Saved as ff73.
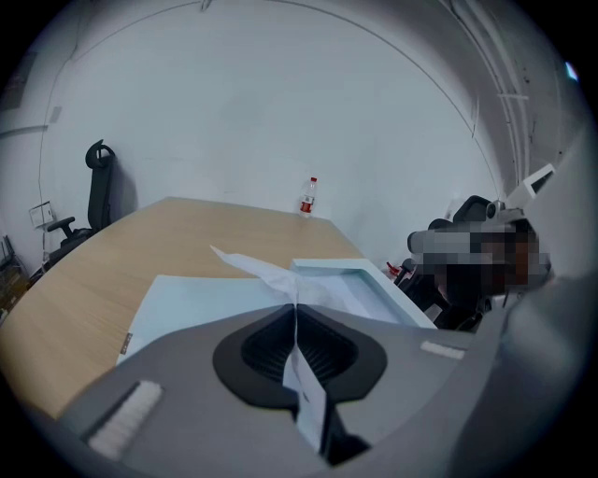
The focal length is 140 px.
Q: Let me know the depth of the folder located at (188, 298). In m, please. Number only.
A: 0.211
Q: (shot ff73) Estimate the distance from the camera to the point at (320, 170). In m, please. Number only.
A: 0.749
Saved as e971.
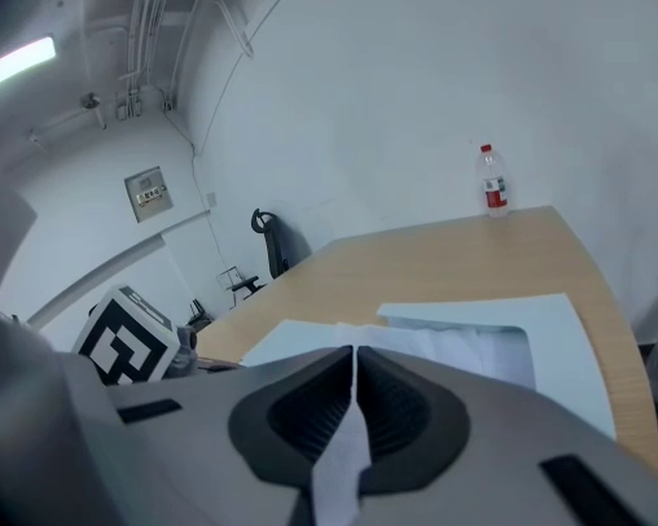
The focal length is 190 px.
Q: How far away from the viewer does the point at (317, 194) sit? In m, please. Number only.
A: 1.021
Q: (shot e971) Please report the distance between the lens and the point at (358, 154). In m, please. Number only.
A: 0.750
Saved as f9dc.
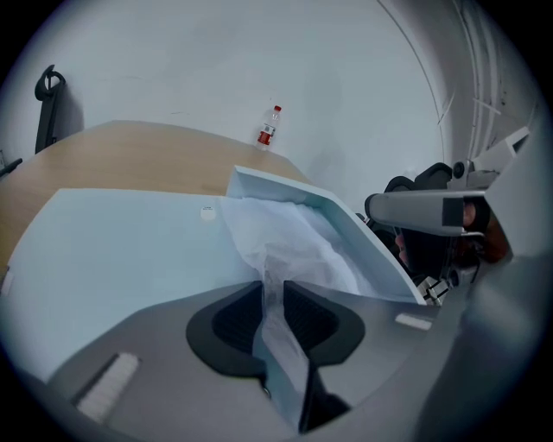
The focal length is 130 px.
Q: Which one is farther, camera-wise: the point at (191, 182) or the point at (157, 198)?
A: point at (191, 182)
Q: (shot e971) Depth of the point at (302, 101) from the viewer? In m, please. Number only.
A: 0.774
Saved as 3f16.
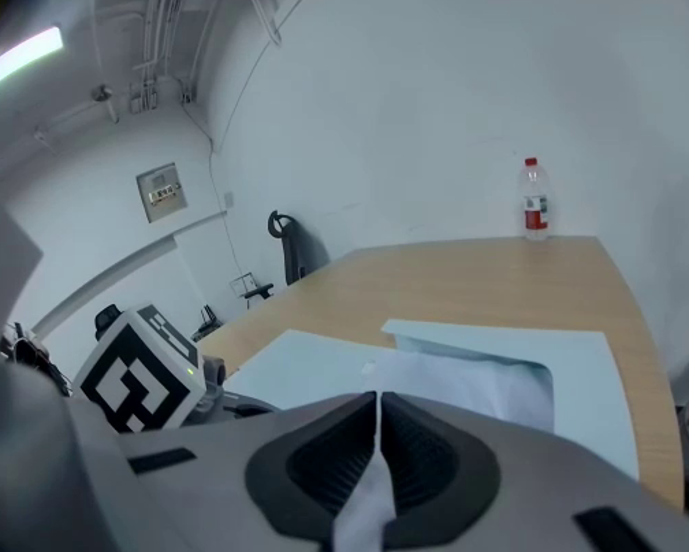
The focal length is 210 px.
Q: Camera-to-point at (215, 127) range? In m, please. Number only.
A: 1.748
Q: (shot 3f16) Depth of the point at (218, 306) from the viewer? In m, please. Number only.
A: 2.184
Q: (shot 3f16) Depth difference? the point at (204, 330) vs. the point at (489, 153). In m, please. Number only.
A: 1.535
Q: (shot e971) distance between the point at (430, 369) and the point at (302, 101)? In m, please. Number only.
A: 1.094
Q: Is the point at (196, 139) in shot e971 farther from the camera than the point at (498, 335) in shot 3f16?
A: yes
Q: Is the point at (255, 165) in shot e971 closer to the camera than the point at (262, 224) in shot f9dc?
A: no
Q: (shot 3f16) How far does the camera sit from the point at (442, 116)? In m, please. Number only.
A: 0.516
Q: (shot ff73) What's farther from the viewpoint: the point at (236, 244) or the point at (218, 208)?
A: point at (218, 208)
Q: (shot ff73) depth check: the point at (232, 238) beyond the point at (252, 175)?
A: no
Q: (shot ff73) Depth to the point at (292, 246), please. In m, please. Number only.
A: 0.491
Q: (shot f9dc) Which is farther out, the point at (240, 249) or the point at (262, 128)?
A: point at (262, 128)
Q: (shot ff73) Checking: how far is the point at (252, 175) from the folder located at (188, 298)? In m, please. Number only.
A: 0.662
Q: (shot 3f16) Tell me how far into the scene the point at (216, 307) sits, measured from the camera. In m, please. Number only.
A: 2.169
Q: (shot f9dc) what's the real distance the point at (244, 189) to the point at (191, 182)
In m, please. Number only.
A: 0.103
